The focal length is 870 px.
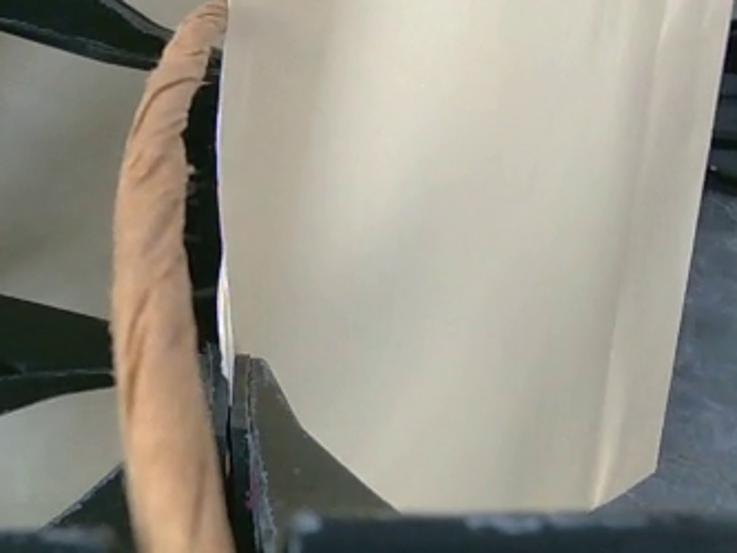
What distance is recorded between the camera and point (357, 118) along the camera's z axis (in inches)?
6.58

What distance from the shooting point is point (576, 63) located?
22.9 cm

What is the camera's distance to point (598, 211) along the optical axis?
0.252 meters

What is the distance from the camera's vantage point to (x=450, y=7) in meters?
0.184

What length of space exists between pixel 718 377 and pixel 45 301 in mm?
298

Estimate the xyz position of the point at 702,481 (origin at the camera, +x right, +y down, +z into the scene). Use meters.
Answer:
(0.140, 0.087, 0.390)

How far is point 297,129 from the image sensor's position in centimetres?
15.4

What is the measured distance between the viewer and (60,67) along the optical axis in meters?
0.214

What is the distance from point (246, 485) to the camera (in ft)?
0.300

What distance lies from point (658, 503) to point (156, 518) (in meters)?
0.353

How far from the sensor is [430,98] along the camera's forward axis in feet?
0.602

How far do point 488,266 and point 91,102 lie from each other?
0.361ft

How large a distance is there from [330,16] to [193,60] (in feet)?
0.145

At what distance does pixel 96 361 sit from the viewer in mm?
193

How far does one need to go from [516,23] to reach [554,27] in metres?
0.018

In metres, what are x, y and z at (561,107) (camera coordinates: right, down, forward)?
(0.048, -0.043, 0.225)

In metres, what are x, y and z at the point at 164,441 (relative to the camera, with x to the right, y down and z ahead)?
(-0.019, 0.015, 0.078)
